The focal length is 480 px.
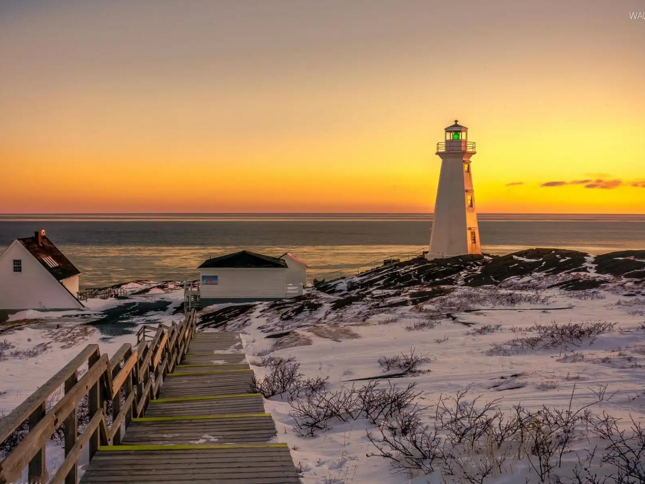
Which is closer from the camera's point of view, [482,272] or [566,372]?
[566,372]

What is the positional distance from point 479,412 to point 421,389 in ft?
5.07

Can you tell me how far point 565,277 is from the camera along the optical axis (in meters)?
25.5

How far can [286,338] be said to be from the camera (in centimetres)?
1518

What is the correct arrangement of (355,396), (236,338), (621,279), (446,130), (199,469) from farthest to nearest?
(446,130), (621,279), (236,338), (355,396), (199,469)

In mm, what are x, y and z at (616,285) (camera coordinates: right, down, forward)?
(13114, 1944, 21730)

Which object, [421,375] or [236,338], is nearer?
[421,375]

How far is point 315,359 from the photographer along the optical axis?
11.4m

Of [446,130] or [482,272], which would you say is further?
[446,130]

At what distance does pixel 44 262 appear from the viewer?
3453cm

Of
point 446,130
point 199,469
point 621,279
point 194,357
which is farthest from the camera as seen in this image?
point 446,130

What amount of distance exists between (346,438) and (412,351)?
5.07m

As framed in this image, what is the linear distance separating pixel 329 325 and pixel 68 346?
1328cm

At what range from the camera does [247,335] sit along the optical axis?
19.0m

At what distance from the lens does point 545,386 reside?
728cm

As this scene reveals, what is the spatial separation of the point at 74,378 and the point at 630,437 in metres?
5.22

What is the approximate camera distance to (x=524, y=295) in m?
20.3

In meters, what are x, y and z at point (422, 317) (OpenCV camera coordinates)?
(3.45, 2.61, 16.61)

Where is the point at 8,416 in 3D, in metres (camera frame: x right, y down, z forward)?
(-1.99, 1.10, 2.94)

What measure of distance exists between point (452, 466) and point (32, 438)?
148 inches

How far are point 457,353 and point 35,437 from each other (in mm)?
8881

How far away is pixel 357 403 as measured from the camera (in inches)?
274

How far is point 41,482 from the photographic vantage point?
131 inches
